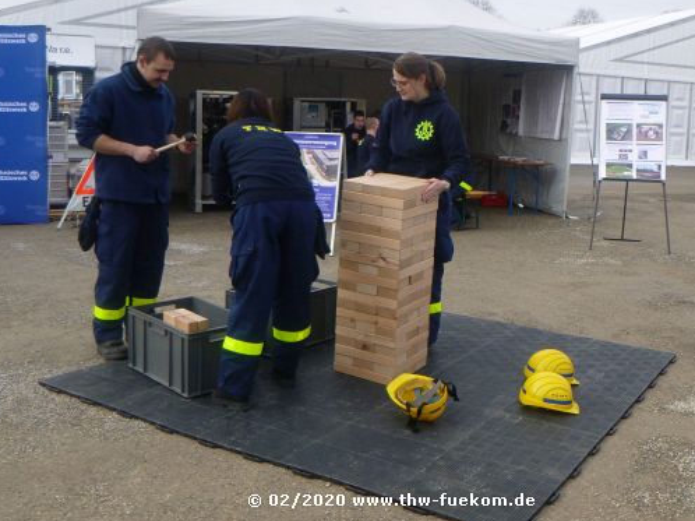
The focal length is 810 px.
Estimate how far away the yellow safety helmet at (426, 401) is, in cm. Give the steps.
Edges: (407, 424), (455, 387)
Real size ≈ 30.0 cm
Apparent size = √((455 - 407)² + (424 - 387)²) = 61 px
Distance from the camera = focal length × real size / apparent size = 810 × 30.0 / 61 = 398.4 cm
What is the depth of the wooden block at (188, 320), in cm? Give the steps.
Edges: (163, 311), (206, 330)
Real size ≈ 25.8 cm
Apparent size = √((206 - 163)² + (330 - 311)²) = 47 px
Distance from the camera = focal length × real size / apparent size = 810 × 25.8 / 47 = 444.6 cm
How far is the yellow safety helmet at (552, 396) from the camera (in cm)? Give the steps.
Edges: (518, 395), (578, 405)
Real size ≈ 32.2 cm
Apparent size = √((578 - 518)² + (405 - 395)²) = 61 px
Distance from the camera = focal length × real size / apparent size = 810 × 32.2 / 61 = 427.6 cm
